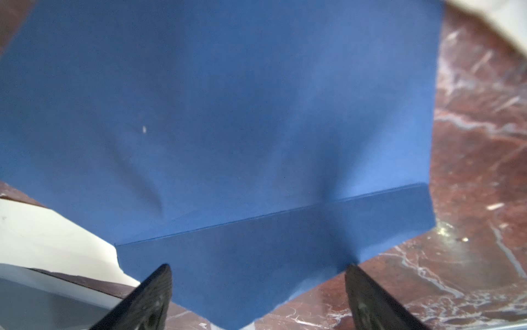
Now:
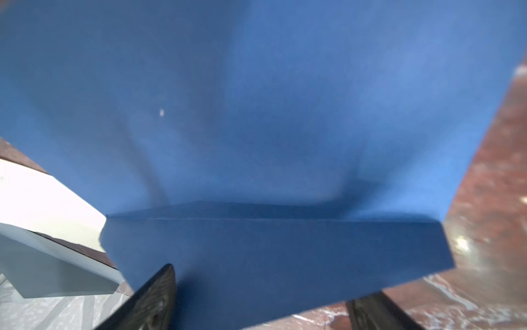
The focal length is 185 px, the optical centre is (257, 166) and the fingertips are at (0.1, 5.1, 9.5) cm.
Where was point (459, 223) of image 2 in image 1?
[443, 227]
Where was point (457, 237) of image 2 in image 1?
[442, 238]
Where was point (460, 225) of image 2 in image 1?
[443, 229]
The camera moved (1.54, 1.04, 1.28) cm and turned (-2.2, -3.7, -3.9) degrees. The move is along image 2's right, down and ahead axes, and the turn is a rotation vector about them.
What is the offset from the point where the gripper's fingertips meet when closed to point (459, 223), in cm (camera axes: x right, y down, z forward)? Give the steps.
In image 1: (443, 227)
Lens distortion: small
Without the rotation = (443, 227) rotated by (2.2, 3.7, 3.9) degrees = (461, 237)
Disparity in y = 237 - 223 = 14 px
Pixels from centre = 237 - 166 = 71 px
Depth = (focal length * move down - pixels from centre * move ahead) / disparity = (185 * 1.04 - 71 * 1.28) / 14 = (192.4 - 90.88) / 14 = 101.52 / 14 = 7.3 cm
Right of the camera = (x - centre x) * depth / focal length = (459 - 257) * 7.3 / 185 = 8.0 cm
Down from the camera = (y - centre y) * depth / focal length = (223 - 166) * 7.3 / 185 = 2.2 cm
From the fingertips = (right, down, depth) - fingertips = (8.0, 2.2, 7.3) - (0.1, 5.1, 9.5) = (7.9, -2.9, -2.2) cm
Between the fingers? no
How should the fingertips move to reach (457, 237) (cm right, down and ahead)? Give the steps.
In image 1: (442, 238)
Lens distortion: small
Without the rotation = (442, 238) rotated by (2.2, 3.7, 3.9) degrees = (459, 248)
Disparity in y = 248 - 237 = 11 px
Pixels from centre = 248 - 166 = 82 px
Depth = (focal length * move down - pixels from centre * move ahead) / disparity = (185 * 1.04 - 82 * 1.28) / 11 = (192.4 - 104.96) / 11 = 87.44 / 11 = 7.9 cm
Right of the camera: about 8.6 cm
Down from the camera: about 2.8 cm
From the fingertips = (right, down, depth) - fingertips = (8.6, 2.8, 7.9) - (0.1, 5.1, 9.5) = (8.5, -2.3, -1.6) cm
Between the fingers? no
